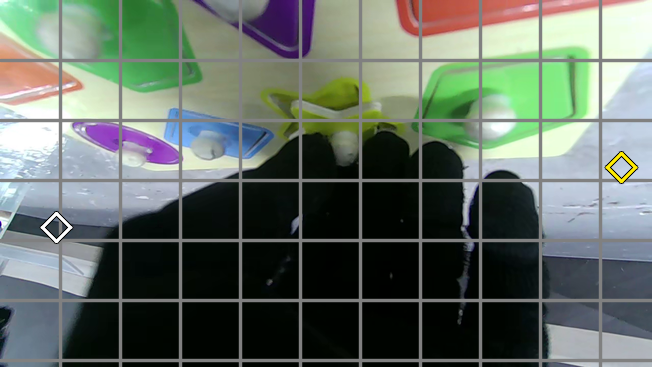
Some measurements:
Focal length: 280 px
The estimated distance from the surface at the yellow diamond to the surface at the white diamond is 90.6 cm.
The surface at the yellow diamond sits 12.4 cm from the camera.
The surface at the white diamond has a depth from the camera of 62.0 cm.
